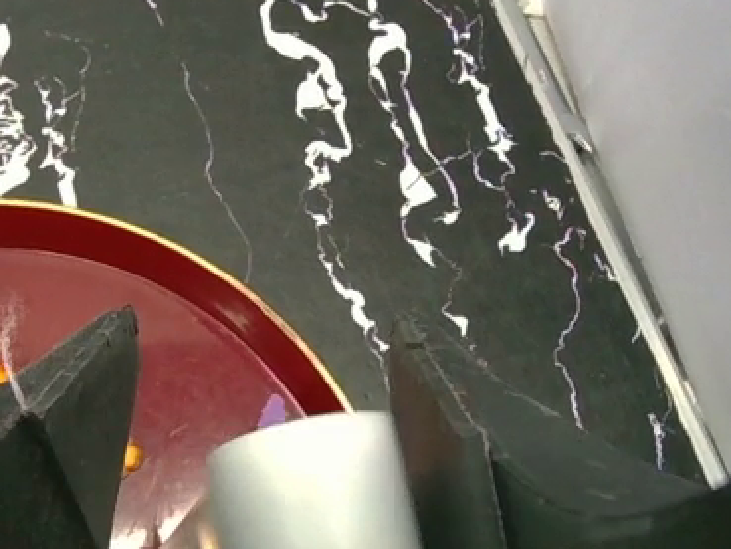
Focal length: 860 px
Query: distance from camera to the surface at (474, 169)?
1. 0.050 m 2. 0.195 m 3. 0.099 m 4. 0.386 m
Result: 4
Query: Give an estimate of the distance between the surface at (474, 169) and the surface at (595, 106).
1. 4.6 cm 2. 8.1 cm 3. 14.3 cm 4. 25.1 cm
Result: 2
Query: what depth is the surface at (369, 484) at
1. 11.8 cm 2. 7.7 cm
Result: 1
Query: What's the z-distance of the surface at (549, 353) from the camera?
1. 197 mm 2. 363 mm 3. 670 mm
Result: 2
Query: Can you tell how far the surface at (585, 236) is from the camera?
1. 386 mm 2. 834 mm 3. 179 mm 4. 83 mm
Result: 1
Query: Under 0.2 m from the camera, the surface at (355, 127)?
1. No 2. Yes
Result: 1
